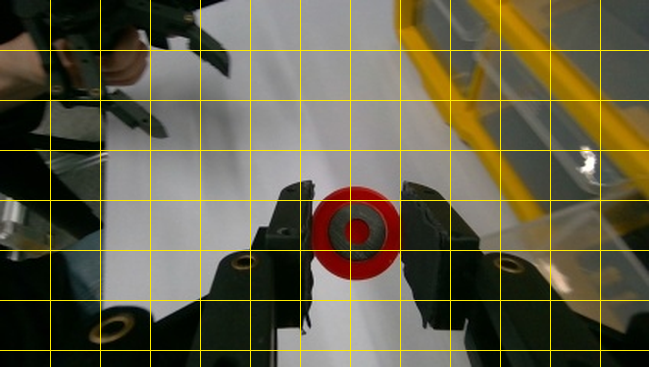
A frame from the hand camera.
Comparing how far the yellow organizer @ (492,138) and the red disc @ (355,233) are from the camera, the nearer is the red disc.
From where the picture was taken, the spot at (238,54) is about 39.6 cm away.
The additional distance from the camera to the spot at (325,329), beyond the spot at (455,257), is 16.7 cm.
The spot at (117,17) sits 24.3 cm from the camera.
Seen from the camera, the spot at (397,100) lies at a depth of 32.7 cm.
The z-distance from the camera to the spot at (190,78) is 38.7 cm.
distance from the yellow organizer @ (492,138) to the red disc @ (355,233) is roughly 21.6 cm
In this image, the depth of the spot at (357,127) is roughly 31.8 cm.
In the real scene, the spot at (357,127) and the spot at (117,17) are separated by 21.1 cm, point to point.
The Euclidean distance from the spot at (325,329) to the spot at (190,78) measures 31.5 cm.
